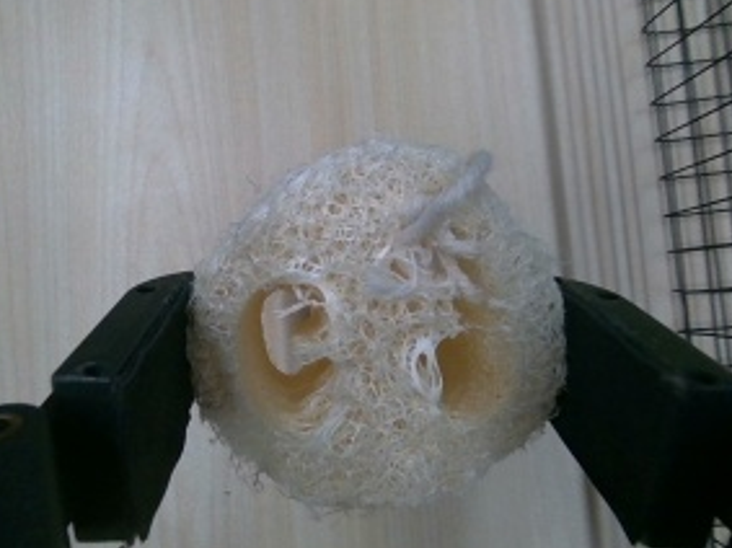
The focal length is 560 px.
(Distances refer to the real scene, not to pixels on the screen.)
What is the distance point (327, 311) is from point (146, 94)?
0.160 meters

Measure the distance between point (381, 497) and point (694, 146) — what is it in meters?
0.187

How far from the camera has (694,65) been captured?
20.9cm

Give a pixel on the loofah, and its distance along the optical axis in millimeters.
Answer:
[373, 319], 74 millimeters

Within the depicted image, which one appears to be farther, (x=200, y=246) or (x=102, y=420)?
(x=200, y=246)

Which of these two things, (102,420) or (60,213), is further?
(60,213)

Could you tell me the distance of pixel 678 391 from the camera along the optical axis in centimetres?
6.6

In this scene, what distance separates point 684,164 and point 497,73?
0.236ft

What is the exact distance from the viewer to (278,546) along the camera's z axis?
7.54 inches

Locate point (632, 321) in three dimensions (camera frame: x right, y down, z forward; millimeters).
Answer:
(36, 7, 81)

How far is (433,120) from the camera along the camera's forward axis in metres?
0.203

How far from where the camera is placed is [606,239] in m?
0.204

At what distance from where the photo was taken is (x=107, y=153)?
0.195 m

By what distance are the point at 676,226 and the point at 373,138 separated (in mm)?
109

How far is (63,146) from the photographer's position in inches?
7.63

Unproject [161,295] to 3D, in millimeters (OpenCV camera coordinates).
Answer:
(-31, 3, 82)

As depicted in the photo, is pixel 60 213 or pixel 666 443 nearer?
pixel 666 443

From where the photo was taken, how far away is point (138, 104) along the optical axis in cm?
19.6
